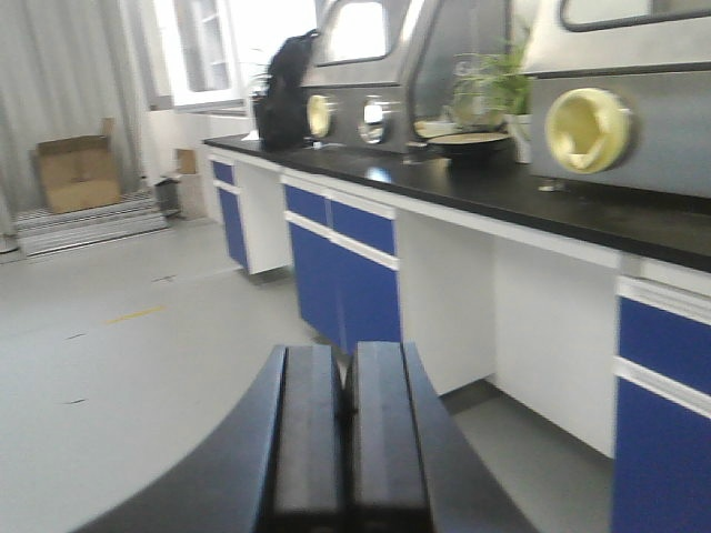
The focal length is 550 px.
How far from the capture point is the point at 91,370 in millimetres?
2157

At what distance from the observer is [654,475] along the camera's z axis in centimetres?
88.0

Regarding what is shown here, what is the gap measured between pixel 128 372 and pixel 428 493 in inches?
88.80

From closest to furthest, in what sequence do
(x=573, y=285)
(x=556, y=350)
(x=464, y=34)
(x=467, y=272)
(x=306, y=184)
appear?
(x=573, y=285), (x=556, y=350), (x=467, y=272), (x=464, y=34), (x=306, y=184)

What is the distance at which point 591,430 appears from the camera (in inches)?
56.45

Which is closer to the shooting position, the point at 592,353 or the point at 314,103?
the point at 592,353

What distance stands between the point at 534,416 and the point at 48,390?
1702 millimetres

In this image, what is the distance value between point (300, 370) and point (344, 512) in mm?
36

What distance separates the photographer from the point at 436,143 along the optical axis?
1466 mm

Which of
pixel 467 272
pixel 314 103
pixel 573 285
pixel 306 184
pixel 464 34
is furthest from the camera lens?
pixel 314 103

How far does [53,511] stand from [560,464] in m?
1.304

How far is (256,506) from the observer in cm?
7.1

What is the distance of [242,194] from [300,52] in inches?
33.80

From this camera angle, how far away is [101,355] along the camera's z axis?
2.271 m

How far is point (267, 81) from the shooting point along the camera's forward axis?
2.149 meters

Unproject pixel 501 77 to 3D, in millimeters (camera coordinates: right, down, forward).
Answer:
(441, -459, 1540)

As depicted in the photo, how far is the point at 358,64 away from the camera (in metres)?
1.724

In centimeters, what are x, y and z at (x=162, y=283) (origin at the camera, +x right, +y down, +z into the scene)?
(-100.5, 23.5, 306.2)

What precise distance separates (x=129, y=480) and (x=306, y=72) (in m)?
1.472

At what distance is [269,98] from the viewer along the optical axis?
2.133m

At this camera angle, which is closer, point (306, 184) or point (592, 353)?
point (592, 353)

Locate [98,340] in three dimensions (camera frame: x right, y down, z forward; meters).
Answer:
(-1.075, 0.434, 2.423)
